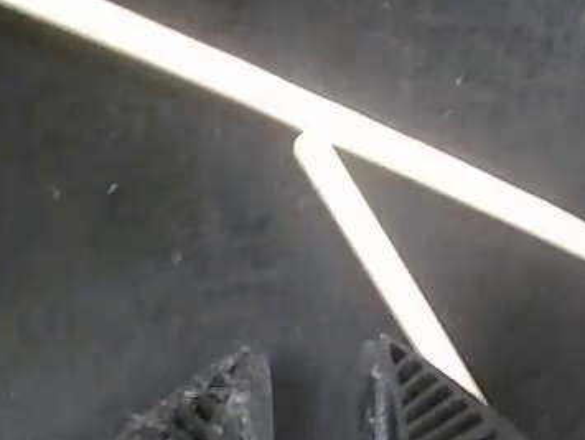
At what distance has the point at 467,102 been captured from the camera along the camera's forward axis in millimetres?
142

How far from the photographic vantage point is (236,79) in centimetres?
13.5

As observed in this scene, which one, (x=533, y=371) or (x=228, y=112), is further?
(x=533, y=371)

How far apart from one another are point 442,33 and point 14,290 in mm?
91

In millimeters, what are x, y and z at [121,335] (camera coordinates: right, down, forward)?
(-33, 22, 143)

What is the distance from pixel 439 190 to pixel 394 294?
23 millimetres

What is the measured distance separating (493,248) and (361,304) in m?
0.03

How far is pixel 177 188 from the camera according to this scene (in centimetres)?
13.8

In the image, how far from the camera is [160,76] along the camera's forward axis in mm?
132

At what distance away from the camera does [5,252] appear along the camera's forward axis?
5.35 inches

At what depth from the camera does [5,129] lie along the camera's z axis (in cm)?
13.1

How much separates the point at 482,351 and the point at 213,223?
6.4 centimetres

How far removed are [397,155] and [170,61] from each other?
0.148 feet

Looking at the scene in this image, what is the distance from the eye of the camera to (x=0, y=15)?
0.413 feet

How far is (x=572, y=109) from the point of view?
0.15 meters

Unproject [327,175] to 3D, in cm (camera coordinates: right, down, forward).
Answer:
(0.7, -0.8, 14.2)

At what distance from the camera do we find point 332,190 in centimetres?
14.2

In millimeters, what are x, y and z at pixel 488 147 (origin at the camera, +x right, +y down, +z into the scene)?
(38, -14, 146)
